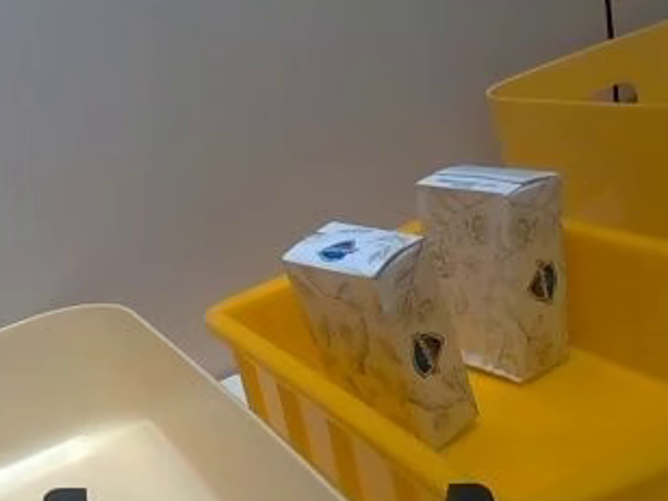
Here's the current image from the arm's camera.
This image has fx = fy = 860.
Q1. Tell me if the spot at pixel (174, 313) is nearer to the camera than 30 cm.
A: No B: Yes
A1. A

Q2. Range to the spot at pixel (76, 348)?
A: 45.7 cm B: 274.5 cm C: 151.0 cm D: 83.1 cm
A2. A

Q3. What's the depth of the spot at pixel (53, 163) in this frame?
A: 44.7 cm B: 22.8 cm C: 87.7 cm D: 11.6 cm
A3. A

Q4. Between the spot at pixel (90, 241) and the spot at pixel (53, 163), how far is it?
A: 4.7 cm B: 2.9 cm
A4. A

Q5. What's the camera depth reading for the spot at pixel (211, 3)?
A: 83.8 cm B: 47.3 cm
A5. B

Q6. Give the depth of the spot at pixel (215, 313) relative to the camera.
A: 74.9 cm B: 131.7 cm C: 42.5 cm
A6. C

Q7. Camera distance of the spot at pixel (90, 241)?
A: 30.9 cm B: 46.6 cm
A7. B

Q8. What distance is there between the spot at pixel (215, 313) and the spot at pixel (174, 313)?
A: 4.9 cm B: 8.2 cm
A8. B

